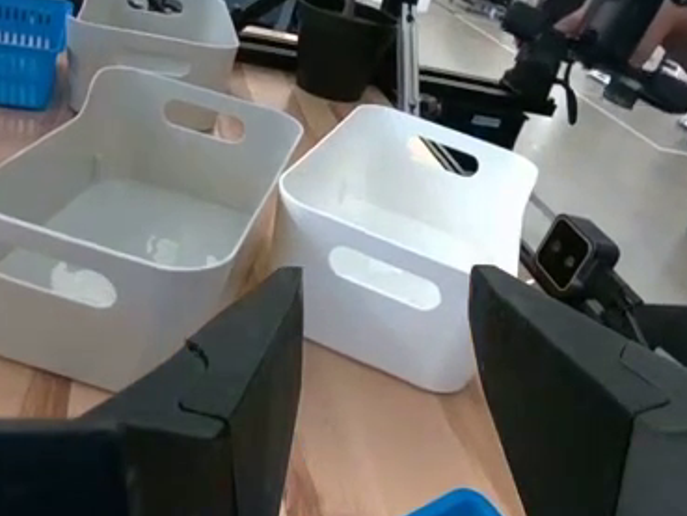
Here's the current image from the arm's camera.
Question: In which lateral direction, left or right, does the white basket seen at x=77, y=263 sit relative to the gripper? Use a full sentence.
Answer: Relative to my fingers, the white basket seen at x=77, y=263 is on my left.

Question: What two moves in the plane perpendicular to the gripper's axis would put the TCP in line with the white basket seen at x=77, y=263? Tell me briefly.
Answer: Go 0.114 m to the left and 0.052 m down.

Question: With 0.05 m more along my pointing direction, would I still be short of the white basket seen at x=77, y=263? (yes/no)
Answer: Yes

